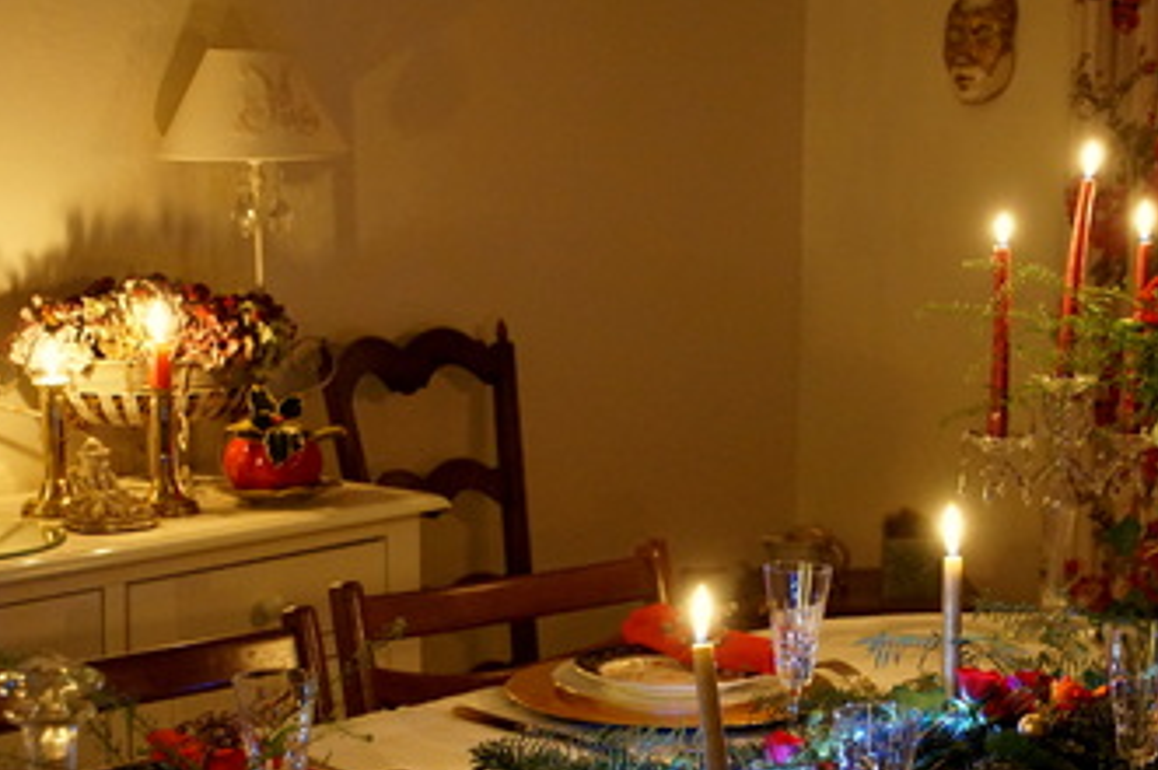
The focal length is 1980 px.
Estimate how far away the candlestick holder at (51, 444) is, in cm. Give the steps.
Opposite edges: (57, 384), (44, 519)
Actual span ≈ 19.4 cm
Span in the image = sqrt((57 - 44)^2 + (519 - 384)^2) = 136 px
Depth = focal length * actual span / span in the image = 1980 * 19.4 / 136 = 282.4 cm
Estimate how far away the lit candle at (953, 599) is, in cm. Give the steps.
Opposite edges: (951, 502), (951, 698)
Actual span ≈ 17.5 cm
Span in the image = 698 - 502 = 196 px
Depth = focal length * actual span / span in the image = 1980 * 17.5 / 196 = 176.8 cm
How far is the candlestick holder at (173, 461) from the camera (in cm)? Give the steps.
Opposite edges: (157, 389), (177, 518)
Actual span ≈ 19.0 cm
Span in the image = sqrt((177 - 157)^2 + (518 - 389)^2) = 131 px
Depth = focal length * actual span / span in the image = 1980 * 19.0 / 131 = 287.2 cm
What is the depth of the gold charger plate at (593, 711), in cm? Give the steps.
Opposite edges: (503, 684), (783, 711)
Actual span ≈ 27.2 cm
Span in the image = sqrt((783 - 503)^2 + (711 - 684)^2) = 281 px
Depth = focal length * actual span / span in the image = 1980 * 27.2 / 281 = 191.7 cm
